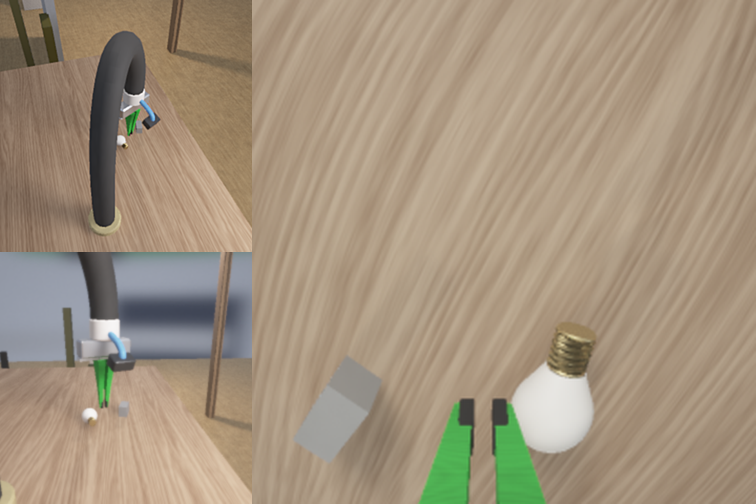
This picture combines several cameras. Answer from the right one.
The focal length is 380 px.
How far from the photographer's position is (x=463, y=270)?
6.05 inches

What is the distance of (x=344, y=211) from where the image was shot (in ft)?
0.476

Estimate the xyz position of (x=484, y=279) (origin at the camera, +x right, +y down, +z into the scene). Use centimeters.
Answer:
(-0.8, 1.1, 15.5)

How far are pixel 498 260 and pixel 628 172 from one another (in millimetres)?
64

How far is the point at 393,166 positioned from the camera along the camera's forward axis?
0.143 meters

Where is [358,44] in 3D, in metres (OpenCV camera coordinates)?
(-0.055, -0.086, 0.132)

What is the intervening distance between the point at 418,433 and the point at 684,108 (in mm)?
194

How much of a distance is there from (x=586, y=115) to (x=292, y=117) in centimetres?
11.6

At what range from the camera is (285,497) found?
173mm

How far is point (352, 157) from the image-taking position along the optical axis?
141mm

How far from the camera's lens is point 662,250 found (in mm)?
157

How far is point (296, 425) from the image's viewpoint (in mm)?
163

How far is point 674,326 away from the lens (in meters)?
0.165

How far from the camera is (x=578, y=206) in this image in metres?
0.151

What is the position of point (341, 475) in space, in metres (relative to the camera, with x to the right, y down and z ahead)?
(-0.091, 0.119, 0.171)
